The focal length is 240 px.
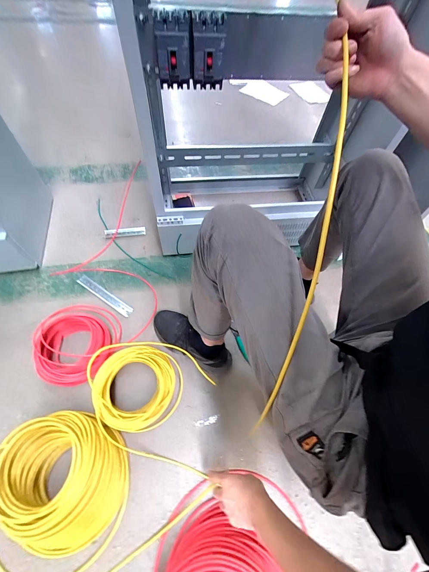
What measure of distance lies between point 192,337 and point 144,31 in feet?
2.299

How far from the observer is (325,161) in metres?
0.924

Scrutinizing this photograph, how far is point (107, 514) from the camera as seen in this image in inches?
22.31

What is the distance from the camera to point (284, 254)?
37.0cm

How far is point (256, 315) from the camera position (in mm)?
366

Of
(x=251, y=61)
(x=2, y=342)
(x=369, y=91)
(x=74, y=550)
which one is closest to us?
(x=369, y=91)

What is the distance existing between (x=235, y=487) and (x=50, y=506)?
375 millimetres

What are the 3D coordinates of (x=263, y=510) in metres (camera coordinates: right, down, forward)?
(0.079, 0.362, 0.393)

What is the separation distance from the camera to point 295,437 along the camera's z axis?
14.43 inches

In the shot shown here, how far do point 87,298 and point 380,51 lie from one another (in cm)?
88.8

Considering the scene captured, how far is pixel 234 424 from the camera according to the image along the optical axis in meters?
0.678

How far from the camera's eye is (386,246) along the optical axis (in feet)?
1.446

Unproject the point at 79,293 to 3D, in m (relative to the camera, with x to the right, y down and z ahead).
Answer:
(-0.463, 0.024, 0.837)

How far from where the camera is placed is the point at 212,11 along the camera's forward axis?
1.655 ft

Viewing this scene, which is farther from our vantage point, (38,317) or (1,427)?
(38,317)

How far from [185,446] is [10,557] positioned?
409 mm

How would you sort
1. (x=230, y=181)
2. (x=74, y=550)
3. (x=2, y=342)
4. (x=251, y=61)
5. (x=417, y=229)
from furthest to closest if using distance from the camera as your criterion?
(x=230, y=181) > (x=2, y=342) > (x=251, y=61) > (x=74, y=550) > (x=417, y=229)

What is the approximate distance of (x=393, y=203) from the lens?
16.83 inches

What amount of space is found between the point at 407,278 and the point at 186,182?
0.914 m

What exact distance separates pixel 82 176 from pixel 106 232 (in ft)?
1.141

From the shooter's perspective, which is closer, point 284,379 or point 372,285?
point 284,379

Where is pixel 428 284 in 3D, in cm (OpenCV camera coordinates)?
(37.1, -0.3, 42.1)
